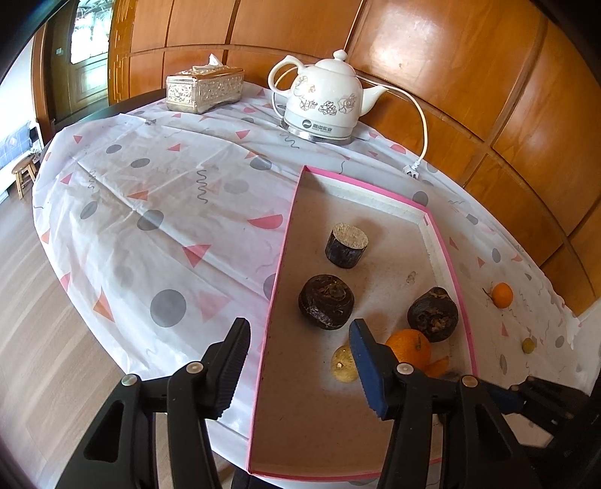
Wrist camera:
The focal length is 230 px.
### Straight-line distance, point <392, 213> to point <332, 345> (cm)?
20.6

### Checking: how far is point <292, 408> from point <406, 145> (cm)?
54.5

### What's the distance to point <198, 227> from the camera position (cm)?
20.3

### Which sits closer to the camera, point <332, 345> or point <346, 378>, in this frame?
point <346, 378>

### In terms of distance from the camera, does point <135, 141> exceed point <292, 408>?
yes

### Tell me the distance from the camera to point <406, 145>. (Unit: cm)
44.5

### Are the camera and point <392, 213> less than 20 cm apart?
no

